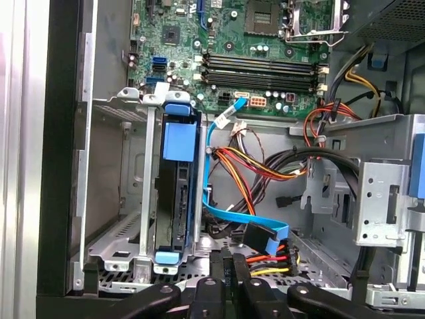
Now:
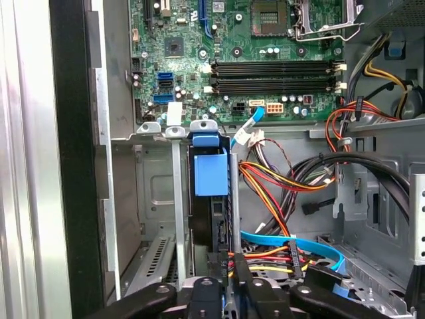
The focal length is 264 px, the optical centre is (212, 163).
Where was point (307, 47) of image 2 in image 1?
[295, 49]
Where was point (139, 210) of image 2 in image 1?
[121, 184]
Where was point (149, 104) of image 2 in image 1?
[141, 84]
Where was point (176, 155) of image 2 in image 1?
[150, 120]
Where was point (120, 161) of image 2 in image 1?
[106, 131]
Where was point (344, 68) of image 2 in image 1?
[327, 72]
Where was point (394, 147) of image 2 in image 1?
[359, 145]
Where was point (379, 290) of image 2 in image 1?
[328, 272]
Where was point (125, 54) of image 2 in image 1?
[124, 36]
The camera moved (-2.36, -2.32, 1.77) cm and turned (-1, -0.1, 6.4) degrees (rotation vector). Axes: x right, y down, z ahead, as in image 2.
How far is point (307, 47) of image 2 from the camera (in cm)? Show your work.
Match in image 1: (295, 49)
Lens distortion: small
With the camera's turn undone = (295, 49) rotated by (1, 0.1, -6.4) degrees = (283, 35)
Shift in x = 283 - 307 = -24 px
Pixels from centre = 283 - 212 = 71 px
Depth = (focal length · move right - pixels from centre · move ahead) / shift = (264 · (-2.36) - 71 · 1.77) / (-24) = (-623.04 - 125.67) / (-24) = -748.71 / (-24) = 31.2 cm
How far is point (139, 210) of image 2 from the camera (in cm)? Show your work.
Match in image 1: (121, 184)
Lens distortion: small
With the camera's turn undone = (121, 184) rotated by (1, 0.1, -6.4) degrees = (124, 189)
Shift in y = 189 - 210 = -21 px
Pixels from centre = 189 - 163 = 26 px
Depth = (focal length · move down - pixels from centre · move ahead) / shift = (264 · (-2.32) - 26 · 1.77) / (-21) = (-612.48 - 46.02) / (-21) = -658.5 / (-21) = 31.4 cm
